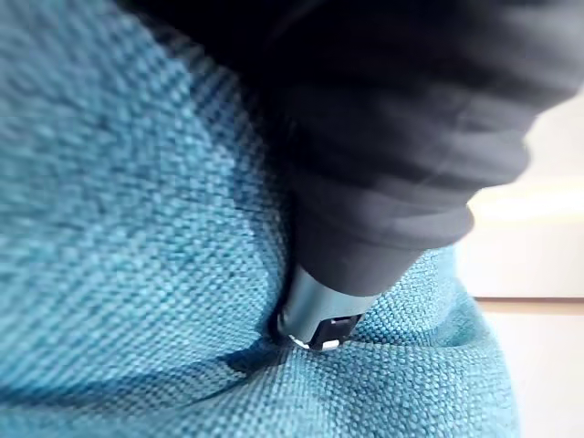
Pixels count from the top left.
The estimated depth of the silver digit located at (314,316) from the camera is 7.9 cm.
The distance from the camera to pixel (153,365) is 7.6 cm.
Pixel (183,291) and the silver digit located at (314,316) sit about 3.7 cm from each other.
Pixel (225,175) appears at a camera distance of 7.4 cm.
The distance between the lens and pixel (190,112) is 6.8 cm.
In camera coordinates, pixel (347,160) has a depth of 6.6 cm.
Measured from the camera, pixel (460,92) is 5.6 cm away.
